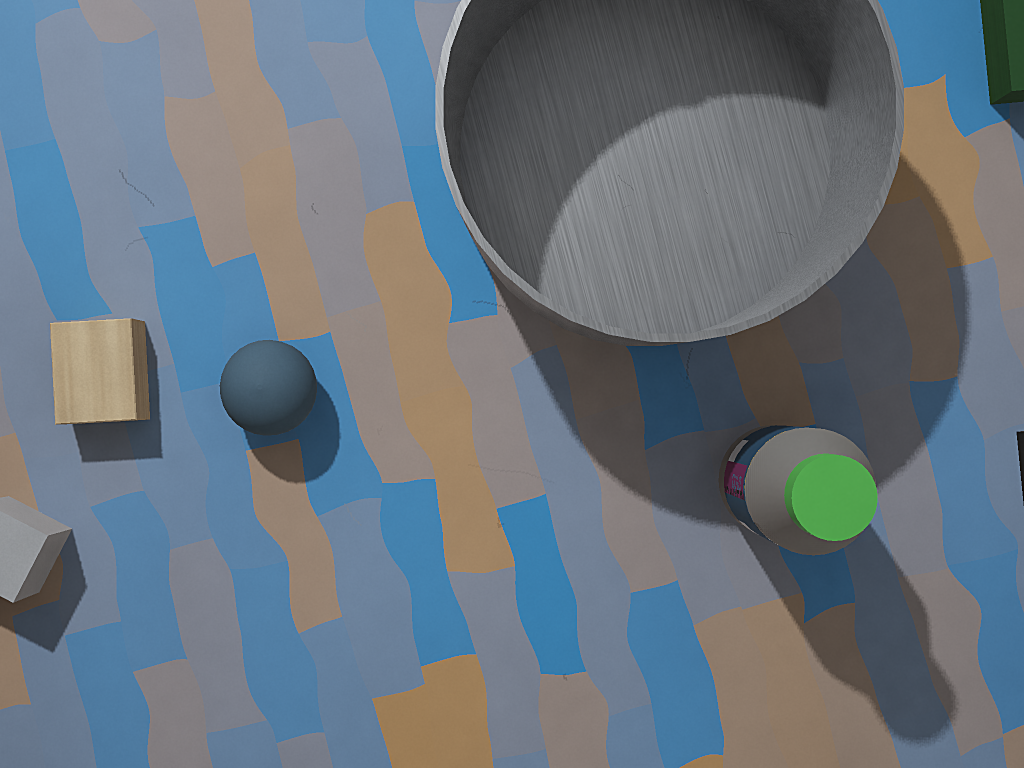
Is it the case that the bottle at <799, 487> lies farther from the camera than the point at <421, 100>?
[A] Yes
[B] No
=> [B]
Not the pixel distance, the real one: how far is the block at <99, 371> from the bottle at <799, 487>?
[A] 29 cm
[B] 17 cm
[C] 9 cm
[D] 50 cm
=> [A]
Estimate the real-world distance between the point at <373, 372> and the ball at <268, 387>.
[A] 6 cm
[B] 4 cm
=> [A]
